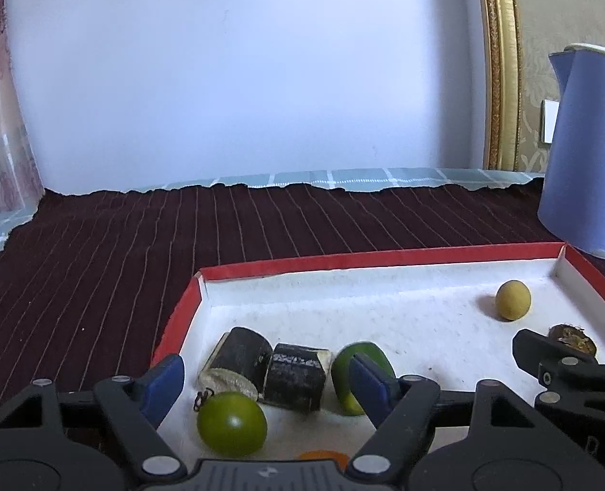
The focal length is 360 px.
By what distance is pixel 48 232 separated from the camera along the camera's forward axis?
0.431 meters

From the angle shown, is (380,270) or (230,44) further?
(230,44)

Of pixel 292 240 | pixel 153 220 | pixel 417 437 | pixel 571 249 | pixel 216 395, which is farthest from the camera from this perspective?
pixel 153 220

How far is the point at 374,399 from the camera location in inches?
4.24

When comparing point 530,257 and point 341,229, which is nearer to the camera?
point 530,257

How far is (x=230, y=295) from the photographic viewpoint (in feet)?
0.841

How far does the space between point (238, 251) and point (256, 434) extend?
21.8cm

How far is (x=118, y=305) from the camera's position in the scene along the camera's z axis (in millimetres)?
274

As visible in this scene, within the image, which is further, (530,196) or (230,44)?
(230,44)

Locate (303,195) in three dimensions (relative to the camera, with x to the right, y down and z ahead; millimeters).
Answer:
(2, -65, 465)

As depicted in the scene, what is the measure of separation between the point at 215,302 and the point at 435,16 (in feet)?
2.433

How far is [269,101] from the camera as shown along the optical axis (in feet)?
2.497

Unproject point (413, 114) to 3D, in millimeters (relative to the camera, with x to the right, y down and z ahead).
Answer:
(249, -293, 735)

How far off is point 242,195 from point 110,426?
1.417 feet

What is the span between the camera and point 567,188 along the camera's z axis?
32.9cm

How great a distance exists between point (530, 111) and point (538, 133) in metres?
0.051

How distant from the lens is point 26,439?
5.0cm

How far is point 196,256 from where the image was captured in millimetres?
343

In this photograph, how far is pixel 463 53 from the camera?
64.8cm

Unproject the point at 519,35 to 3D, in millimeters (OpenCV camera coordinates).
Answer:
(435, -418, 517)

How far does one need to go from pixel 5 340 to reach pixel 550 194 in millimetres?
603

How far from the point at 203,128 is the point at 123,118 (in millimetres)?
226

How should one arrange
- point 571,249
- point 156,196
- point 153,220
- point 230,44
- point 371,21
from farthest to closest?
1. point 230,44
2. point 371,21
3. point 156,196
4. point 153,220
5. point 571,249
